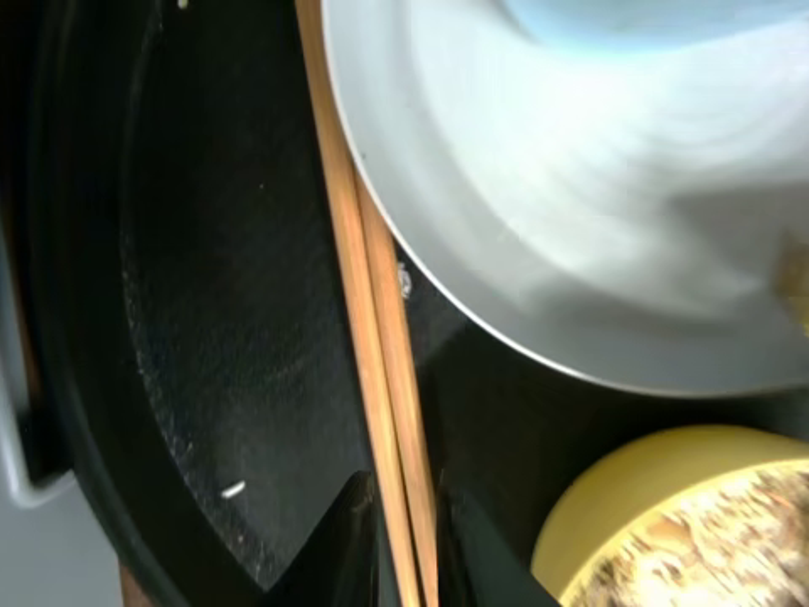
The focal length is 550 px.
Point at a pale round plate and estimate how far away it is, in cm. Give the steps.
Pixel: (592, 184)
Edges: (619, 386), (641, 58)
Size in pixels = √((641 − 619)² + (386 − 58)²) = 329 px
Real size ≈ 8.5 cm
Depth = focal length × real size ÷ size in pixels = 550 × 8.5 ÷ 329 = 14.2 cm
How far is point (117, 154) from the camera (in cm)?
14.1
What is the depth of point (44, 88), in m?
0.13
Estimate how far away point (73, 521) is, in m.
0.15
